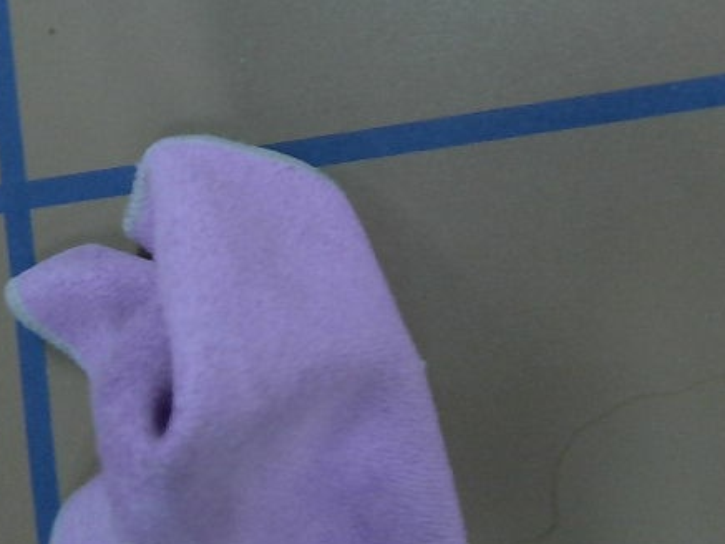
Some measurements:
What distance separates the point at column 19, row 372 from the camera (centimeters)?
27.2

What distance separates the point at column 299, row 242 from the camera (centimeters)?
22.5

What distance separates the point at column 415, row 249 from the camera (centimeters)?
25.1

What distance separates the point at column 475, row 403 from the camera (centimeters)?
24.9

What distance separates the point at column 712, row 511 from the camera (centimeters)?
23.8

What distance separates the point at column 712, row 116 from the camera (centimeters)?
23.6

What's the camera depth reading for the point at column 544, row 174 (centimeters)?
24.4

